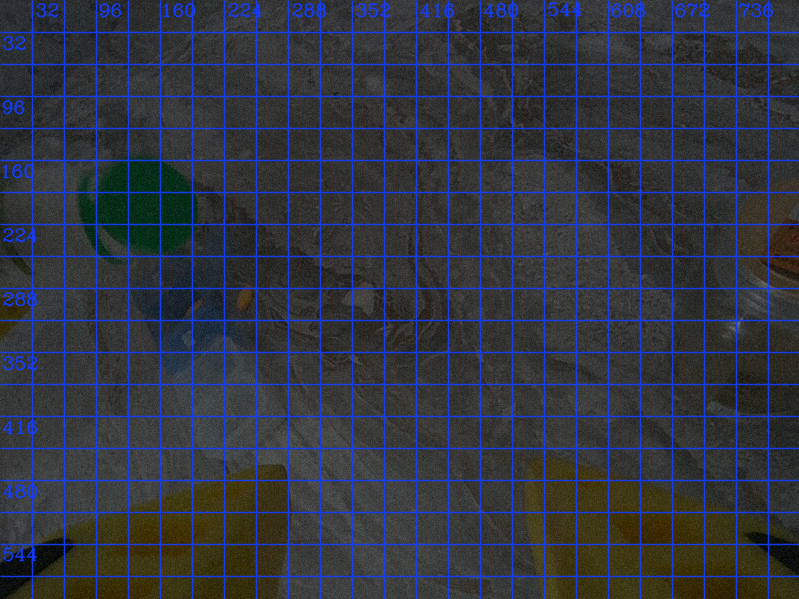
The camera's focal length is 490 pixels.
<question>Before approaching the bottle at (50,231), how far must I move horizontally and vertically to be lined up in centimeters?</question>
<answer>Pointing the fingers straight at the bottle at (50,231) calls for a shift of 13.8cm left and 1.5cm up.</answer>
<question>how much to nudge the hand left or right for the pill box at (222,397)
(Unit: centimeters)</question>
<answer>The horizontal offset in the image from the tool tip to the pill box at (222,397) is 9.5cm left.</answer>
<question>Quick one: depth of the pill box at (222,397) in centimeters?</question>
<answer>The pill box at (222,397) is at a depth of 25.8cm.</answer>
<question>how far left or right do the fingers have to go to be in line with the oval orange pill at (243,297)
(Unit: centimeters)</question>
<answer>I need to move sideways to line up with the oval orange pill at (243,297), and the move is 9.8cm left.</answer>
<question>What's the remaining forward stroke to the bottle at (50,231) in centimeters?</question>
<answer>For the fingertips to be even with the bottle at (50,231), the arm must advance 11.4cm.</answer>
